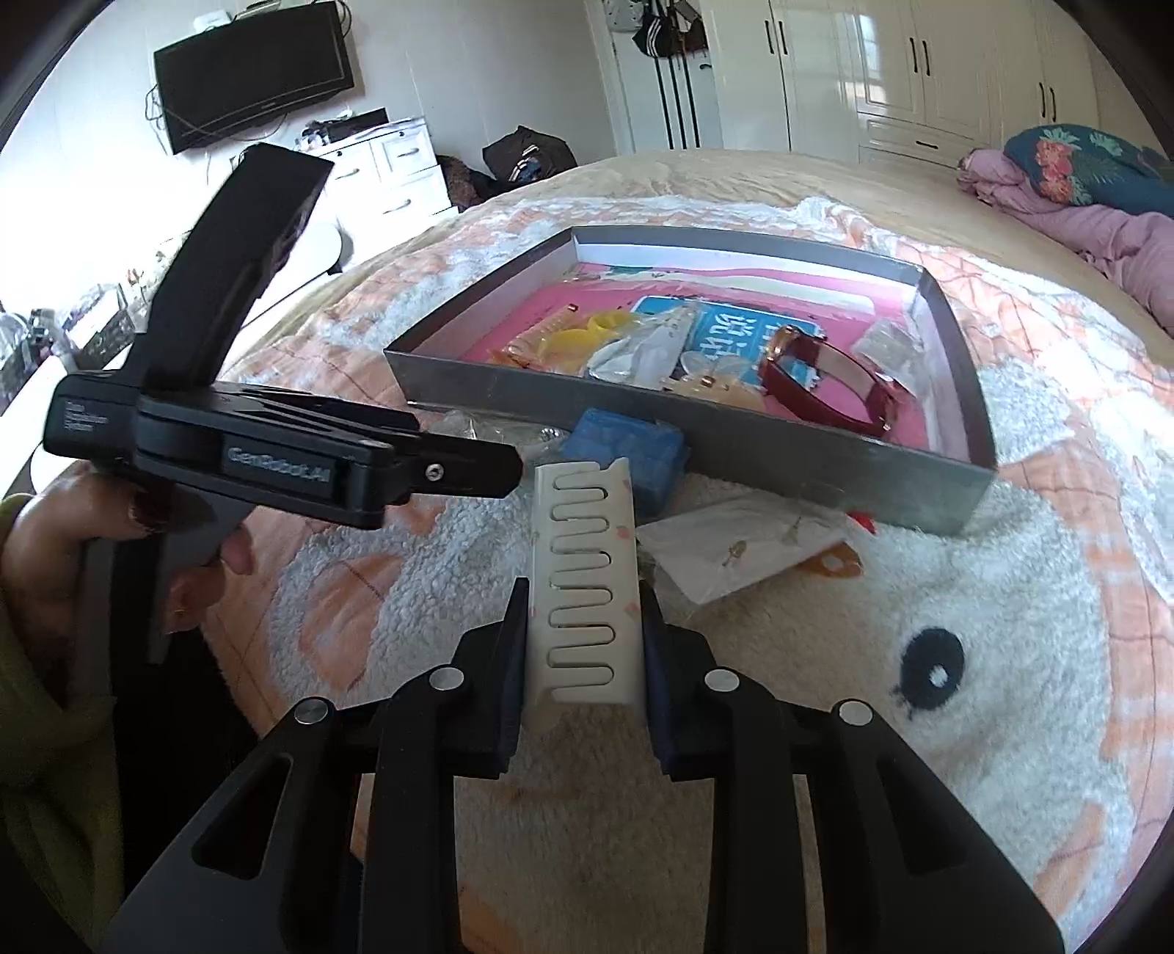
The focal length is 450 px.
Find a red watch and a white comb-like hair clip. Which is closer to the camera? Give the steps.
Red watch: pixel (829, 382), depth ~ 20.8 cm
White comb-like hair clip: pixel (587, 579), depth ~ 11.1 cm
Depths: 11.1 < 20.8
Answer: white comb-like hair clip
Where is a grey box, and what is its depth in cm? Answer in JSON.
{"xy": [771, 448], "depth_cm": 15.4}
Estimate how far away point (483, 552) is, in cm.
17.0
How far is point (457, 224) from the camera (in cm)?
66.8
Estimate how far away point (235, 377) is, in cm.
35.7
